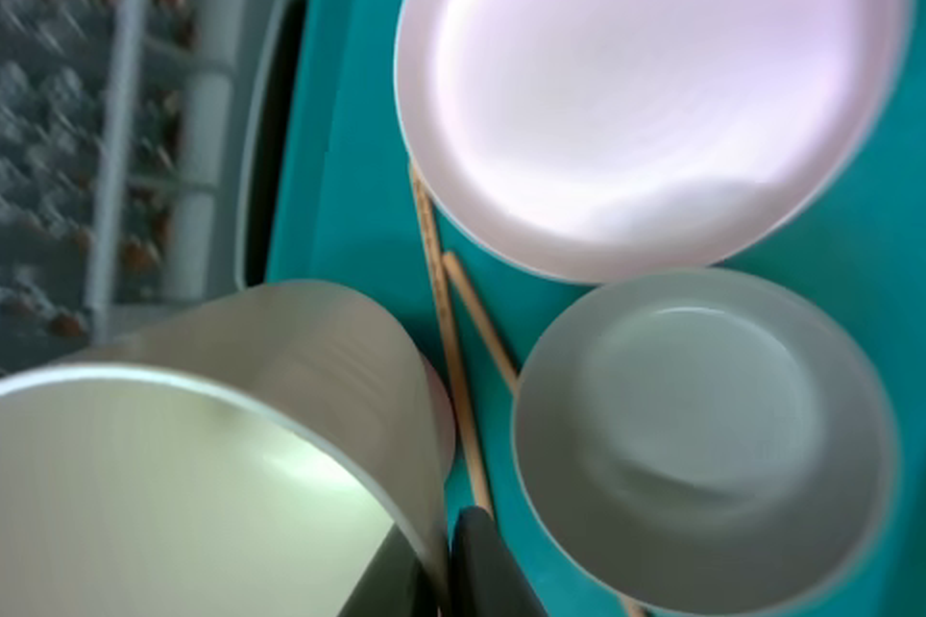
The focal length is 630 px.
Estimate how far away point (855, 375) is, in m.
0.201
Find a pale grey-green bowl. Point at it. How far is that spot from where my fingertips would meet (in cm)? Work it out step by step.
Where the fingertips would meet: at (440, 539), depth ≈ 9.5 cm
Pale grey-green bowl: at (706, 429), depth ≈ 24.7 cm
Forward = object depth - fingertip depth = 24.7 - 9.5 = 15.2 cm
Right of the fingertips ≈ 10.5 cm
Down from the fingertips ≈ 1.2 cm
Distance = √(forward² + right² + down²) = √(15.2² + 10.5² + 1.2²) = 18.5 cm
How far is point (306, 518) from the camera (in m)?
0.135
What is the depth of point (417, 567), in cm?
7.3
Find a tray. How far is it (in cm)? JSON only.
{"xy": [923, 252], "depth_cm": 21.8}
